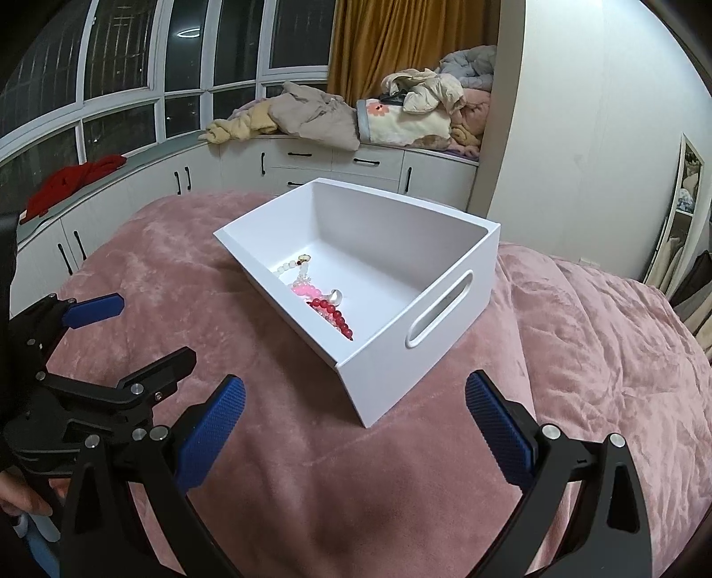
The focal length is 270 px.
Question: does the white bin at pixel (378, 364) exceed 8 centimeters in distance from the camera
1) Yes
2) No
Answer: 1)

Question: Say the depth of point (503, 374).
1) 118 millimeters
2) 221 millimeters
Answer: 2)

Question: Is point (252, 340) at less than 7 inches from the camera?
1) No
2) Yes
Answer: 1)

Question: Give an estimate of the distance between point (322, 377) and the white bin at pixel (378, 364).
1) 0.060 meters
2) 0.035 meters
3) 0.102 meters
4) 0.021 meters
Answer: 3)

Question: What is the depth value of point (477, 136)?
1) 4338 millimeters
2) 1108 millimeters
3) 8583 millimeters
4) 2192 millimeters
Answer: 2)

